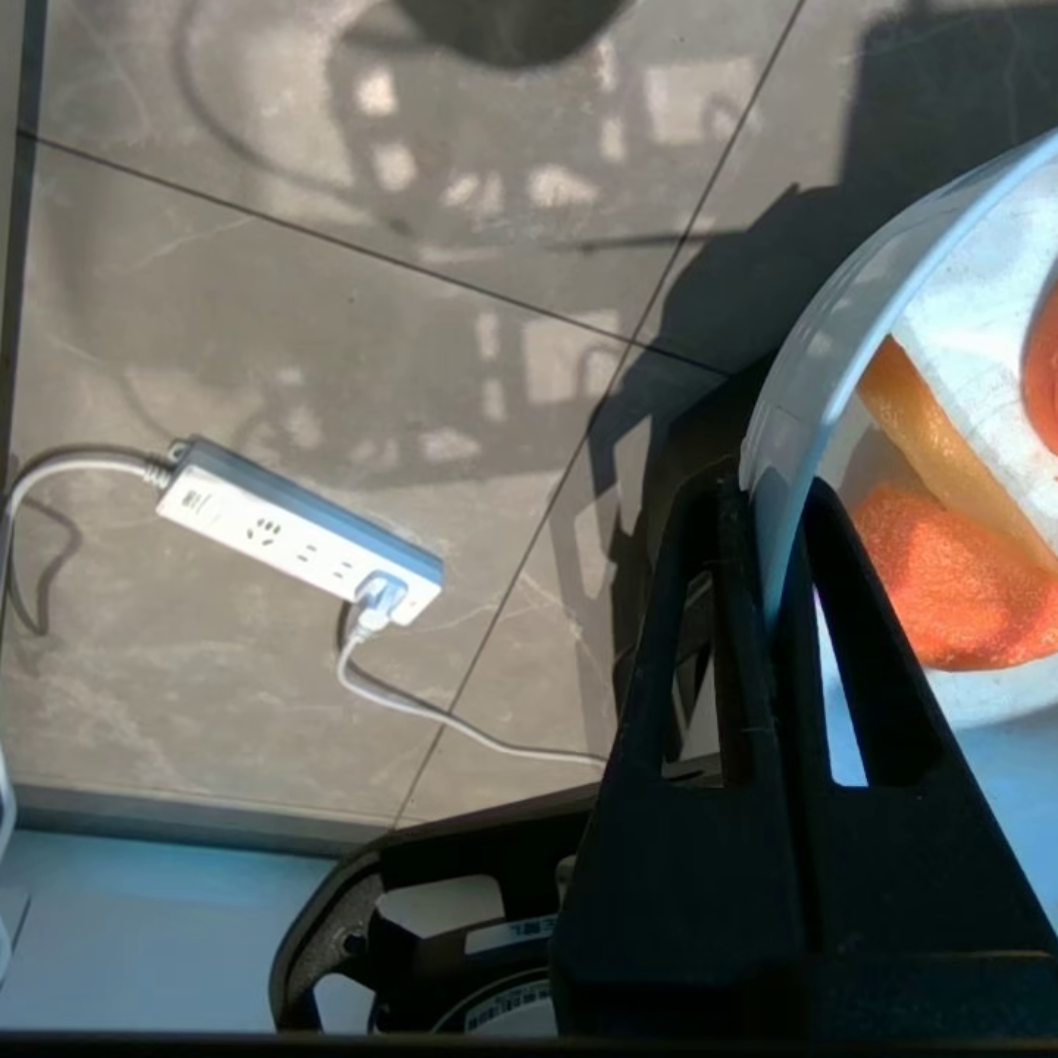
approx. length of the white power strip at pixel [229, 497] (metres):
0.203
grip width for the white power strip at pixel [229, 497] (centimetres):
6.1
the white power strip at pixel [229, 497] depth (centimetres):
66.0
